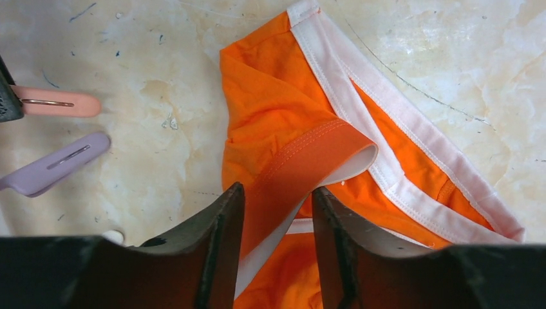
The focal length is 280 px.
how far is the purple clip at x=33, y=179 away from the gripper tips 0.140 m
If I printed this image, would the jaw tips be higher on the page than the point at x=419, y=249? yes
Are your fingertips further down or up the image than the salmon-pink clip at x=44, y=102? down
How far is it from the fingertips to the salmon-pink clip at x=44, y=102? 0.140 m
